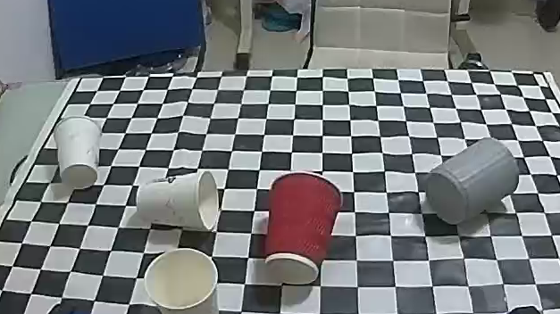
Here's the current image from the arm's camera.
Operator: If someone who confuses left with right were asked to point at the object on the right here, which would they point at, the grey cup near (x=473, y=180) or the white paper cup near (x=76, y=136)?
Robot: the white paper cup
Operator: In a horizontally flipped copy of this photo, which side of the red cup near (x=305, y=204) would the white paper cup near (x=76, y=136) be on: right or left?
Robot: right
Operator: If the camera were pointing due north, would the grey cup near (x=473, y=180) be east or west of the red cup near (x=305, y=204)?
Robot: east
